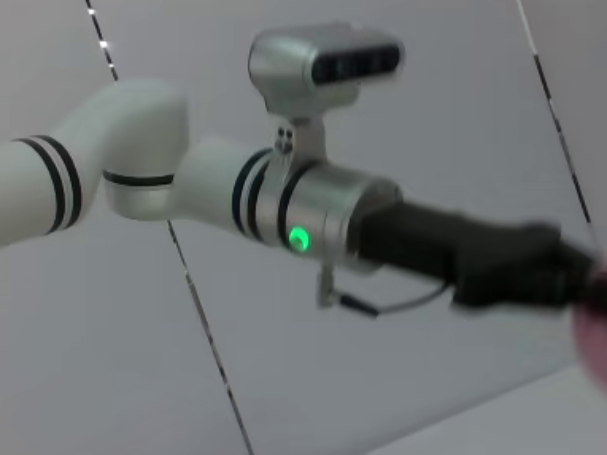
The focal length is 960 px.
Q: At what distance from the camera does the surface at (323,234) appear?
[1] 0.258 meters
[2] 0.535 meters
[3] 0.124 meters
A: [2] 0.535 meters
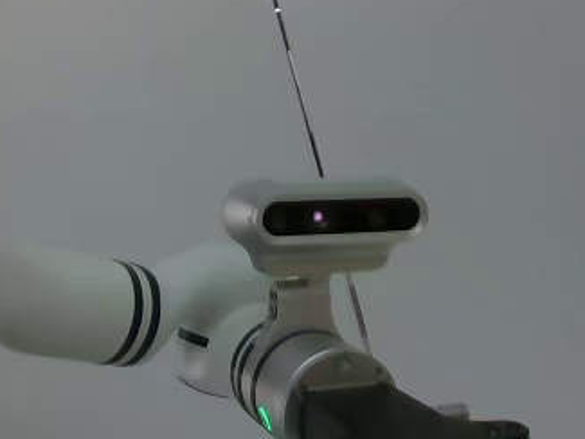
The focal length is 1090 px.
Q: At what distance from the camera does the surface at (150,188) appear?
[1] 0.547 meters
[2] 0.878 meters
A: [2] 0.878 meters
